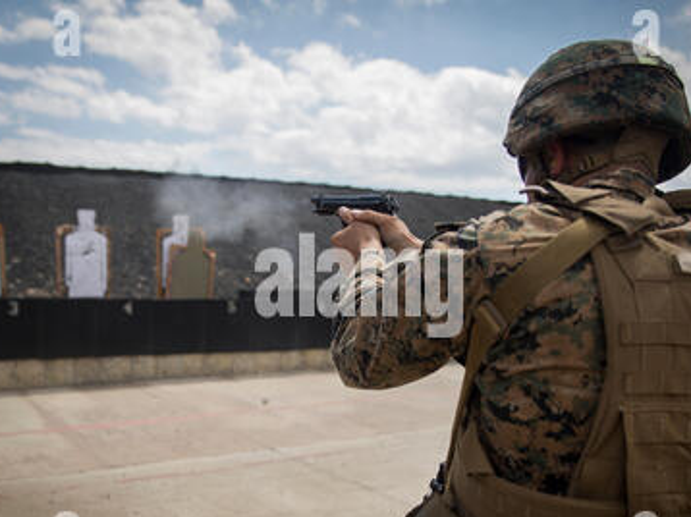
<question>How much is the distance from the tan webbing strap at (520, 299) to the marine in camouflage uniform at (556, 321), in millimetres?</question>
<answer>62</answer>
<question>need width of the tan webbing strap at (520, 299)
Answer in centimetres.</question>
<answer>4.6</answer>
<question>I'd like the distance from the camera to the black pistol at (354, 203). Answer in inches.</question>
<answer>77.2</answer>
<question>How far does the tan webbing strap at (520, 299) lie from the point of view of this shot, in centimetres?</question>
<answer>137.3</answer>
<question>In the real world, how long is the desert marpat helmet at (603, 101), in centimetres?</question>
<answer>26.5</answer>
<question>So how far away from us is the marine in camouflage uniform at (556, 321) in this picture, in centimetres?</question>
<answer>137.4</answer>
